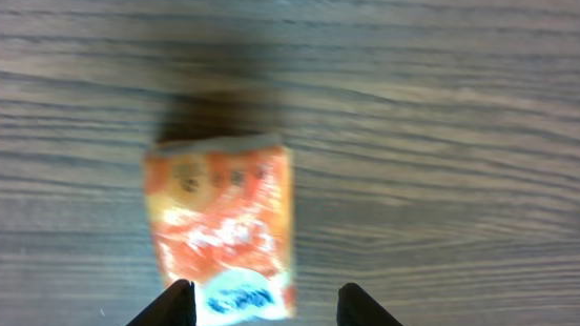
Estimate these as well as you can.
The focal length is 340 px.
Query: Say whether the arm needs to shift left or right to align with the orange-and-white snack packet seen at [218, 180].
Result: Left
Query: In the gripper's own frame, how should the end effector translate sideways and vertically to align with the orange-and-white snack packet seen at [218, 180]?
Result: 1.8 cm to the left; 2.1 cm up
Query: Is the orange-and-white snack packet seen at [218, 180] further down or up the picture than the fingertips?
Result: Up
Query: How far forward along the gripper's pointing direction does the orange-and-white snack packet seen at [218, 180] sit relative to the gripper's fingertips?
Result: 3.4 cm
